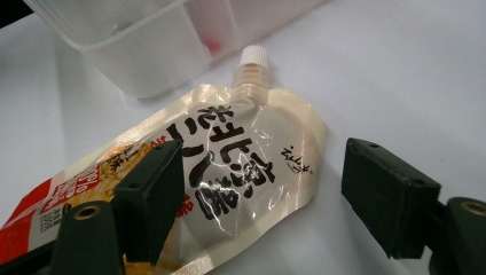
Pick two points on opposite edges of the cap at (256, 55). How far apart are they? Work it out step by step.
True size ≈ 1.5 cm
Endpoints: (242, 54), (268, 57)
Size in pixels = sqrt((268 - 242)^2 + (57 - 54)^2) = 26 px
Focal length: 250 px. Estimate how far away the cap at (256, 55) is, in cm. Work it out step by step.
Depth = focal length * true size / size in pixels = 250 * 1.5 / 26 = 14.4 cm
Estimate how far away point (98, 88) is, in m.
0.192
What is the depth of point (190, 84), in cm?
16.6
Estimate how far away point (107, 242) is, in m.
0.051
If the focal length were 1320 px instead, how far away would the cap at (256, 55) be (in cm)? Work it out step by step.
Depth = focal length * true size / size in pixels = 1320 * 1.5 / 26 = 76.2 cm
